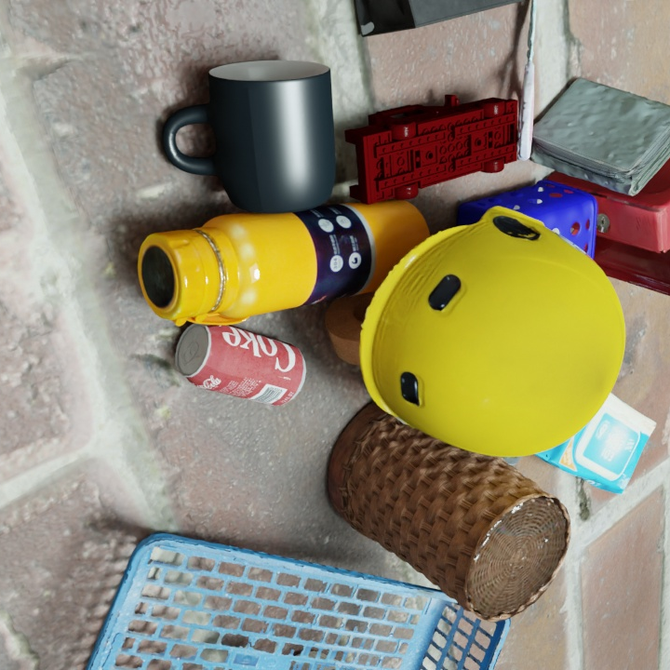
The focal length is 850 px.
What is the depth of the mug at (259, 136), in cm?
61.5
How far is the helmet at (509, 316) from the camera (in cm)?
70.0
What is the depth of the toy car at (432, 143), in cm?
73.3
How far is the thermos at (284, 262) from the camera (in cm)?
66.2
